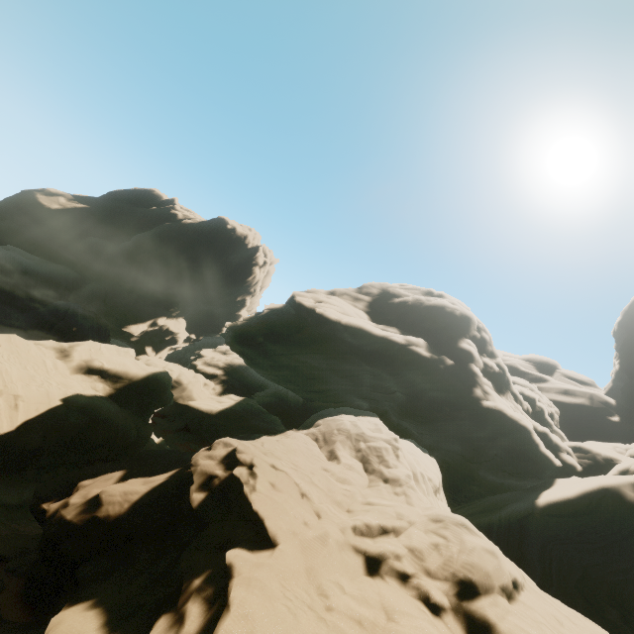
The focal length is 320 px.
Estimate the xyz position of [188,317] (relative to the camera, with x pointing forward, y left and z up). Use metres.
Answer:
(58.47, 23.66, -0.09)

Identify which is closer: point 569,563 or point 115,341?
point 569,563

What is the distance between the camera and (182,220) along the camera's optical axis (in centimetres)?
5684

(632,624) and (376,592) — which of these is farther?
(632,624)

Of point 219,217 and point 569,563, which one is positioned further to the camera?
point 219,217

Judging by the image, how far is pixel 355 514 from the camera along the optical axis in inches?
403

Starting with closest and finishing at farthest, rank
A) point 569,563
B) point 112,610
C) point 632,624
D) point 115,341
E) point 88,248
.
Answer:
point 112,610, point 632,624, point 569,563, point 88,248, point 115,341

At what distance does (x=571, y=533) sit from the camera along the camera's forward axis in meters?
22.4

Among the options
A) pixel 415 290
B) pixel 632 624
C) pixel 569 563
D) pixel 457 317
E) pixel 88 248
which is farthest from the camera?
pixel 88 248

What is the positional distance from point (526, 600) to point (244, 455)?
30.4 feet

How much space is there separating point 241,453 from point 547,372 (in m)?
73.0

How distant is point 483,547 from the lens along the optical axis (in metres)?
9.48

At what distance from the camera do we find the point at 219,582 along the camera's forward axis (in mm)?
7121

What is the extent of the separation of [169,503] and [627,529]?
29.1 m

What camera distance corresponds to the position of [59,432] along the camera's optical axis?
1814cm

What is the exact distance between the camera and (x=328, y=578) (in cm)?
770

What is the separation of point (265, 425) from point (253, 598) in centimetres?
3101

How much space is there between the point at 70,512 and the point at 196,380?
117 ft

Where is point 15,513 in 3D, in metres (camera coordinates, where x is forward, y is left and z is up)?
(15.02, 14.30, -9.32)

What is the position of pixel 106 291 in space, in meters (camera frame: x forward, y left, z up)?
(44.19, 29.34, 3.52)

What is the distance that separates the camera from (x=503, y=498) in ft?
92.9

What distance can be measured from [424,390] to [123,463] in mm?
23064

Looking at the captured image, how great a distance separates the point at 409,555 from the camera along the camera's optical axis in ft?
29.4
